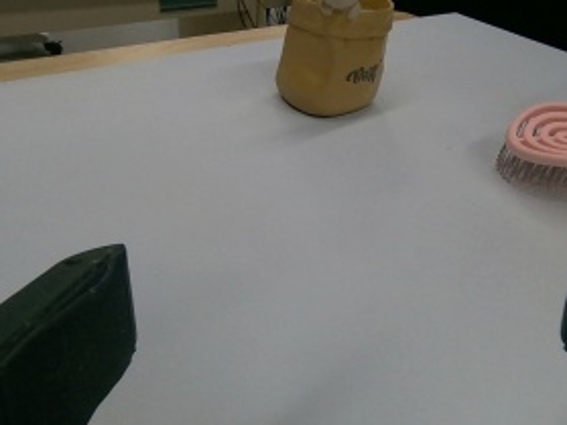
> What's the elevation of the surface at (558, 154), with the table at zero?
25 mm
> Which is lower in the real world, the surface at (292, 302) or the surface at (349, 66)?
the surface at (292, 302)
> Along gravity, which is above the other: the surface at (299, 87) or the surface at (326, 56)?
the surface at (326, 56)
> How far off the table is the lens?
152 mm
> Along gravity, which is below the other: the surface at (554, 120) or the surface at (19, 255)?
the surface at (19, 255)
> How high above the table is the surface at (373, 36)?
60 mm
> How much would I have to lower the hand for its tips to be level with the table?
74 mm
